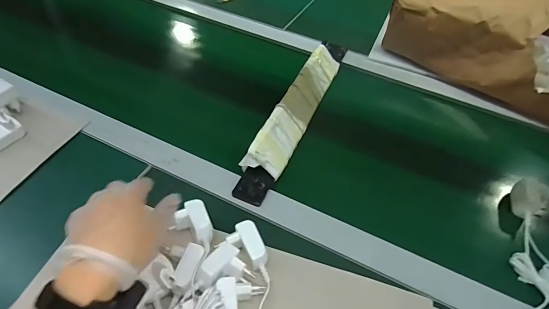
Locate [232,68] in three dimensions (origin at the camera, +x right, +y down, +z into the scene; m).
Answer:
(-0.197, -0.403, 1.660)

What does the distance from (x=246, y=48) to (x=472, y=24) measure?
108.4 centimetres

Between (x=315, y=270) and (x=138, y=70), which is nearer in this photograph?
(x=315, y=270)

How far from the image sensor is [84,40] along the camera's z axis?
51.33 inches

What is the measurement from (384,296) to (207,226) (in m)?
0.246

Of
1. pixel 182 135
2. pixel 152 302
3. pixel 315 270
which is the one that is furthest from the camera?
pixel 182 135

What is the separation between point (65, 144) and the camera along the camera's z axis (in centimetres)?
60.1

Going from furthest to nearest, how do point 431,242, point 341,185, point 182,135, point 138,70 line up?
point 182,135 → point 138,70 → point 341,185 → point 431,242

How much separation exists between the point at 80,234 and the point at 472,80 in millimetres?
774

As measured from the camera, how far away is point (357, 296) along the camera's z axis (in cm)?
46.9

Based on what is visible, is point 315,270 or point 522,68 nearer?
point 315,270

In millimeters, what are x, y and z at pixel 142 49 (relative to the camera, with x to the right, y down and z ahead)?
(-539, -428, 1439)

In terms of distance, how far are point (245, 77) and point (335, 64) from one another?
0.959 metres

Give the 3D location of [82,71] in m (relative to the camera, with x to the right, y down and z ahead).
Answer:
(-0.731, -0.316, 1.344)

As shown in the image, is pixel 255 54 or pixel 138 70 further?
pixel 255 54

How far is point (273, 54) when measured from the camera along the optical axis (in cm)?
168.1

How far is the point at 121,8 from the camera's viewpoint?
1324mm

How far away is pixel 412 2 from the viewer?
2.500 feet

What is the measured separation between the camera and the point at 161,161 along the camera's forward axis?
59.6 centimetres

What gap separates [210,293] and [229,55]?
4.556 feet

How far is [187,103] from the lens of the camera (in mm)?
1626

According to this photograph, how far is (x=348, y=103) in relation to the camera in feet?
3.284

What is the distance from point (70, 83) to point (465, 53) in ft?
4.312
